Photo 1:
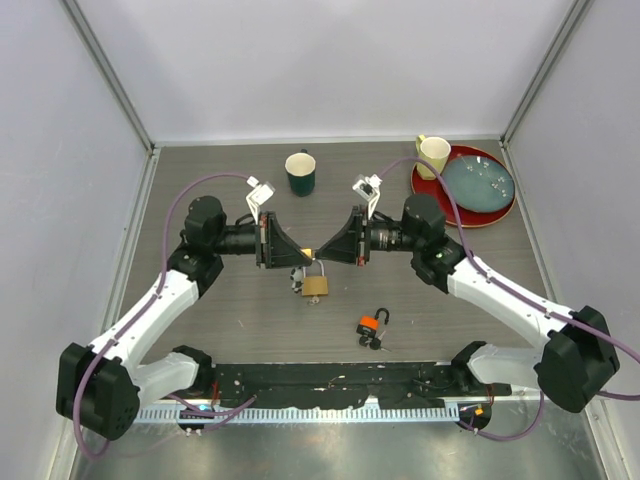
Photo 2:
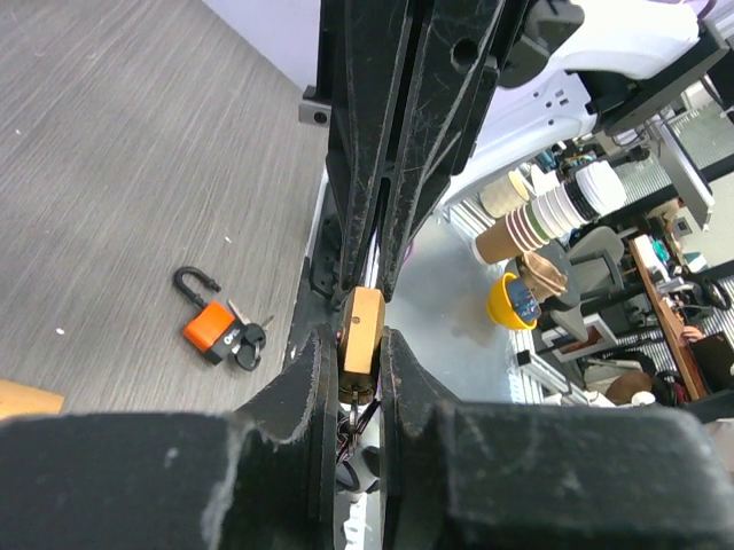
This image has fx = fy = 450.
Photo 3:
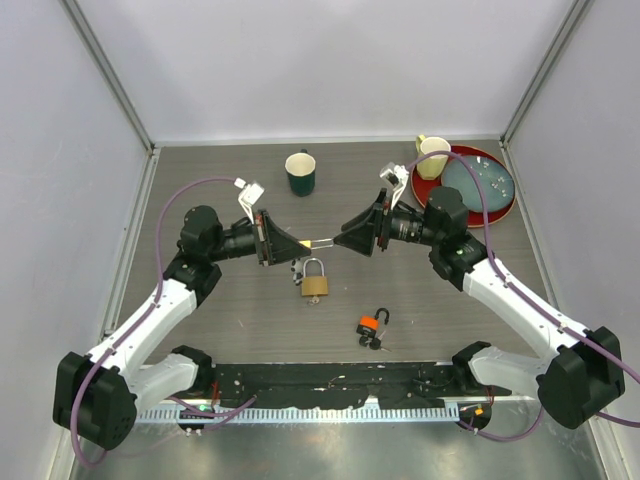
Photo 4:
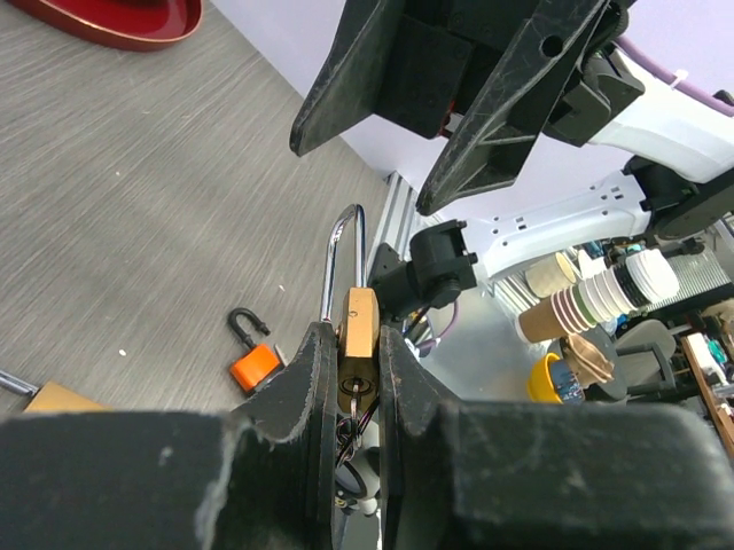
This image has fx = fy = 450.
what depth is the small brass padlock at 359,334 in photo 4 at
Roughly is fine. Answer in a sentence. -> Measured from the camera, the small brass padlock at 359,334 in photo 4 is 5 in away.
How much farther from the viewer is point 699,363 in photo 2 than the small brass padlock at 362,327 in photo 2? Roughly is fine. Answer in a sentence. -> With the small brass padlock at 362,327 in photo 2 set to zero depth, point 699,363 in photo 2 sits at 93 in.
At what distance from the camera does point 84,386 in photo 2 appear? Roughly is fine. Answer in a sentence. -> Along the camera's viewing axis, point 84,386 in photo 2 is 13 in out.
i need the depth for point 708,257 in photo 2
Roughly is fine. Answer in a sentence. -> The distance from the camera to point 708,257 in photo 2 is 139 in.
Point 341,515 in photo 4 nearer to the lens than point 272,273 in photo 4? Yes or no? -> yes
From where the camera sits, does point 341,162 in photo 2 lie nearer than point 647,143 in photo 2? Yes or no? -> yes
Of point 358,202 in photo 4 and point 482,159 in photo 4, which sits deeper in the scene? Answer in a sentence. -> Ranking point 358,202 in photo 4 and point 482,159 in photo 4 by depth, the farther comes out as point 358,202 in photo 4.
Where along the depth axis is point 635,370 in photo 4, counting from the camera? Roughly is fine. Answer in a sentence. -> The distance between the lens and point 635,370 in photo 4 is 68 in.
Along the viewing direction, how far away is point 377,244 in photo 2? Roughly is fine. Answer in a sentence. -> Looking through the camera, point 377,244 in photo 2 is about 6 in away.
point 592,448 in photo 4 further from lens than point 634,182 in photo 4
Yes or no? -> no
